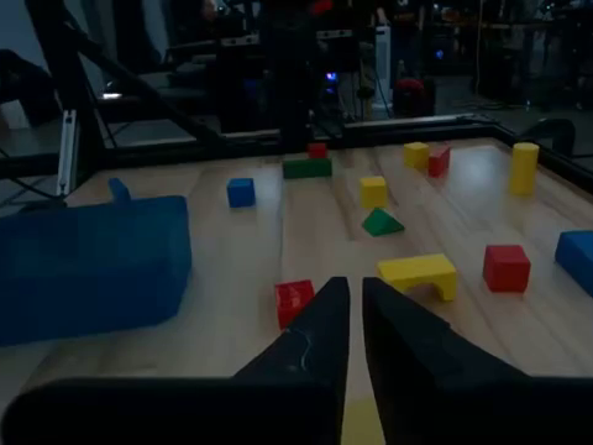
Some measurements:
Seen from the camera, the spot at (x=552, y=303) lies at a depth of 0.316 meters.
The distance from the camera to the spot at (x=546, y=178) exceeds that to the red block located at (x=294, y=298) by 0.217 meters.
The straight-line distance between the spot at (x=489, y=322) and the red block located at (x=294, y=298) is 0.154 meters.
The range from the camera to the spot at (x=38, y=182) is 0.727 meters.
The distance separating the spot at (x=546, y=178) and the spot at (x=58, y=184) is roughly 0.728 meters.
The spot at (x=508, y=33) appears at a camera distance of 4.495 meters.
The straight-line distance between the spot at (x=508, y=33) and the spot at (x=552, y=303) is 5.253 meters.
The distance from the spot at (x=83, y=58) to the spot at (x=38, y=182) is 0.229 meters.
